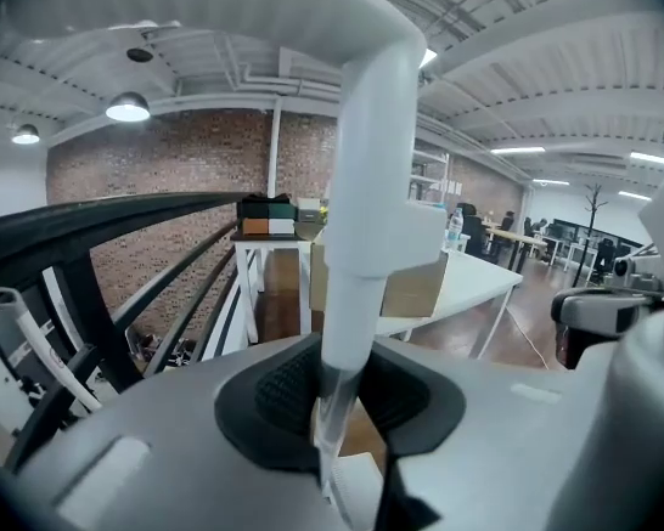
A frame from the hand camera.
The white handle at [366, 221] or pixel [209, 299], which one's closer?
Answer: the white handle at [366, 221]
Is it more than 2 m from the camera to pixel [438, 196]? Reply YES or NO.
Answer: YES
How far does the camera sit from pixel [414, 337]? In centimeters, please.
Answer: 130.9 cm
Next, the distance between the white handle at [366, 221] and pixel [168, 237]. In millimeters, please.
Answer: 3474 mm
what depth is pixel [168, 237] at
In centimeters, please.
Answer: 232.5 cm
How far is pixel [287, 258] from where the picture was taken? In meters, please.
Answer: 2.712 m
